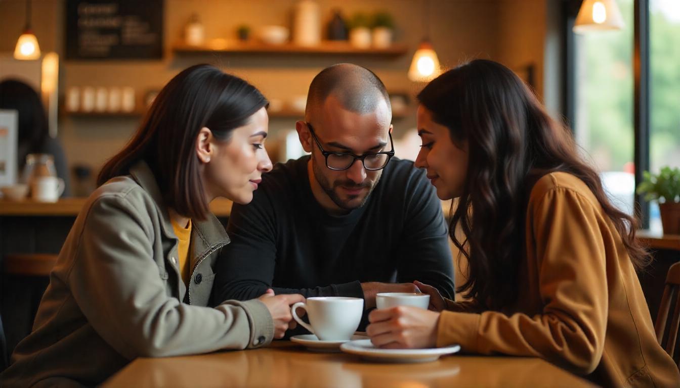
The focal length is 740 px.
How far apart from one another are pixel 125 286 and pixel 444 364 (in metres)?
0.54

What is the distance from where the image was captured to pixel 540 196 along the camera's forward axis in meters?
1.29

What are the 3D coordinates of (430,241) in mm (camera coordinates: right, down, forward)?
(251, 132, 2043)

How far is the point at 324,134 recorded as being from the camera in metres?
1.97

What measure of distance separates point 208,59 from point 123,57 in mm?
711

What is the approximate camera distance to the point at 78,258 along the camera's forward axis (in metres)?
1.33

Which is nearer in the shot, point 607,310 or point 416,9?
point 607,310

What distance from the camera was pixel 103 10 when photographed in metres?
6.16

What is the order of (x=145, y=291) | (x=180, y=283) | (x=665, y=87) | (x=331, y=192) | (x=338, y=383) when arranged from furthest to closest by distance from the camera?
(x=665, y=87) > (x=331, y=192) > (x=180, y=283) > (x=145, y=291) > (x=338, y=383)

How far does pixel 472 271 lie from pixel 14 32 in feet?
18.9

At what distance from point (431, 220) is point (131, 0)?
15.9ft

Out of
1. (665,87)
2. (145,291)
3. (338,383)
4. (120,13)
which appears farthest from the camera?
(120,13)

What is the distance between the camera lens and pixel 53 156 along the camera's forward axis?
437 cm

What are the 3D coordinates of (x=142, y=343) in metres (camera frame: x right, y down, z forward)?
(-0.32, 0.24, 1.18)

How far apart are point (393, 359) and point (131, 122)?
213 inches

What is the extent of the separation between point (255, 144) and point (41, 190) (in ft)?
7.59

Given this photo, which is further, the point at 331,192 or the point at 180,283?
the point at 331,192

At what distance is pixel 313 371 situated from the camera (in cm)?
108

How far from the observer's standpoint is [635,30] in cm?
403

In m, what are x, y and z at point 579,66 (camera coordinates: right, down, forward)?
(1.64, -0.88, 5.06)

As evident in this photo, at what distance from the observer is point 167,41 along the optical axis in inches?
241

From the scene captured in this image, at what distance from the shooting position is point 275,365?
44.5 inches

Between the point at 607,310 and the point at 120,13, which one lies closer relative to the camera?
the point at 607,310
